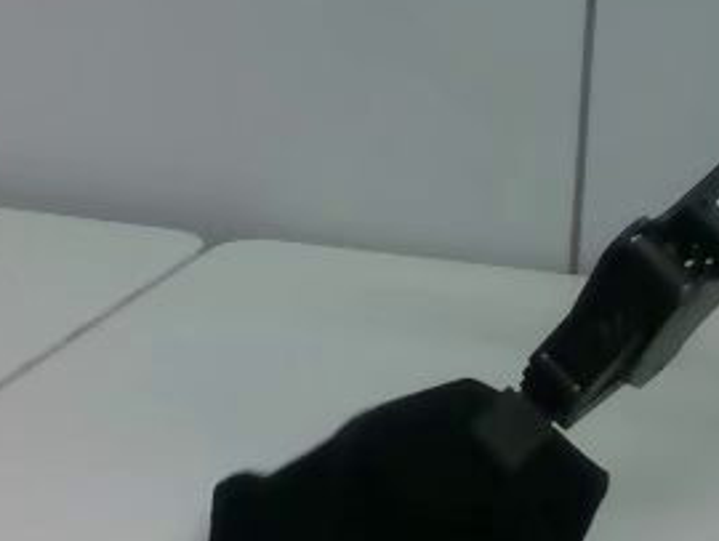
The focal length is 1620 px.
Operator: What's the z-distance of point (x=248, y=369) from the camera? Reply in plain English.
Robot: Point (x=248, y=369) sits 72 centimetres from the camera.
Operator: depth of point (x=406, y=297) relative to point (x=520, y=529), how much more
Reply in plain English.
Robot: The depth of point (x=406, y=297) exceeds that of point (x=520, y=529) by 33 centimetres.
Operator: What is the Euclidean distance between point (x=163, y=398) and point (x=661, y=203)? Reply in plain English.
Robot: Point (x=163, y=398) and point (x=661, y=203) sit about 33 centimetres from each other.
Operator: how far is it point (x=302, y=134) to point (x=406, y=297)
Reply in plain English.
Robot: A string stretched from point (x=302, y=134) to point (x=406, y=297) would measure 14 centimetres.
